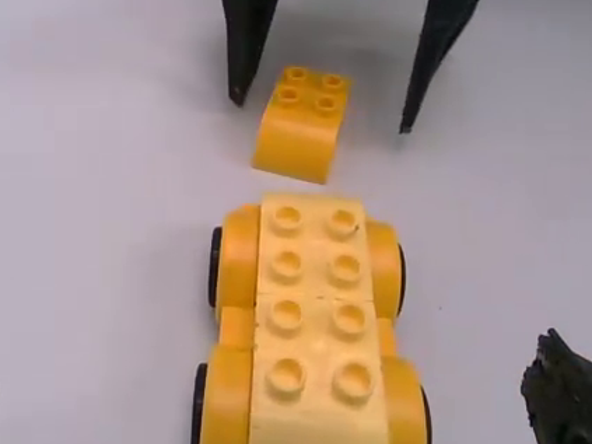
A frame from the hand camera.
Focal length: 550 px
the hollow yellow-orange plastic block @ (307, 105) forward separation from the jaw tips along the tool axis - 15 cm
